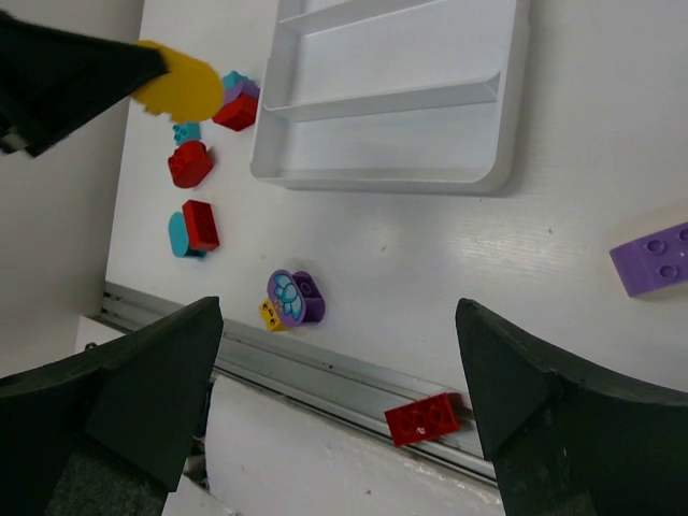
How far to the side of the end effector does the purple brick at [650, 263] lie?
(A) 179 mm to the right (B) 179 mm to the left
(A)
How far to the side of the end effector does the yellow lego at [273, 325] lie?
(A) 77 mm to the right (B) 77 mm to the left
(B)
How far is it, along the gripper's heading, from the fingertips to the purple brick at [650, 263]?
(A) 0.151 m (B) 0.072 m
(B)
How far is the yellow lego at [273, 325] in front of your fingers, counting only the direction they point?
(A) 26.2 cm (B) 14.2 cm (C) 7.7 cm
(B)
